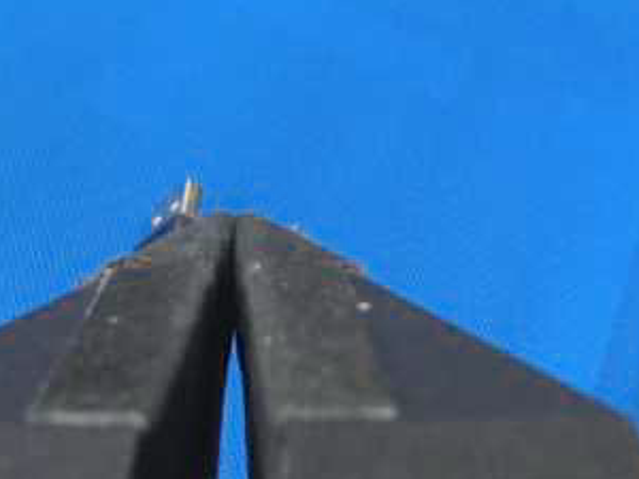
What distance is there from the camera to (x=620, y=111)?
13.49 inches

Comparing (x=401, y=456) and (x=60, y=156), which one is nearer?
(x=401, y=456)

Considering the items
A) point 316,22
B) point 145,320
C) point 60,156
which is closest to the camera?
point 145,320

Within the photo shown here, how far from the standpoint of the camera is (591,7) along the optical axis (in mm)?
366

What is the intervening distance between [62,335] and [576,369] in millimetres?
200

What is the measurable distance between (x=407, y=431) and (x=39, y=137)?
0.22 m

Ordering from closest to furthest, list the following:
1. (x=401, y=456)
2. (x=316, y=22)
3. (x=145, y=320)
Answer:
(x=401, y=456)
(x=145, y=320)
(x=316, y=22)

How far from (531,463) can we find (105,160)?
0.23 meters

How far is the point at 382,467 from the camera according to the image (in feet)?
0.25

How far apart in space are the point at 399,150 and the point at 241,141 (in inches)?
1.45

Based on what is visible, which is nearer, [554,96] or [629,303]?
[629,303]

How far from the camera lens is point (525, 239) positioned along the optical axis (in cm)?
30.8

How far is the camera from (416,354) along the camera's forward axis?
3.85 inches

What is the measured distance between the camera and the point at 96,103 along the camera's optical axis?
301 mm

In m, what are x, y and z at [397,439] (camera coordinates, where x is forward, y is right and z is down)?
(0.078, 0.004, 0.011)

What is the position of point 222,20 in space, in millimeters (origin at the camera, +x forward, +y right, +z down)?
(329, -23, -52)

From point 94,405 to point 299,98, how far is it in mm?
237

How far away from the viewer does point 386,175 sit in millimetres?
310

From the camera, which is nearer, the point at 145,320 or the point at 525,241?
the point at 145,320

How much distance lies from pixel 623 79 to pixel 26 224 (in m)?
0.16

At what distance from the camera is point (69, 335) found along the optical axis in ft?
0.34

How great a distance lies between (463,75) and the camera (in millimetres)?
337

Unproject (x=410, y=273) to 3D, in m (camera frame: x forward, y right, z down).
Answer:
(0.293, 0.019, 0.007)
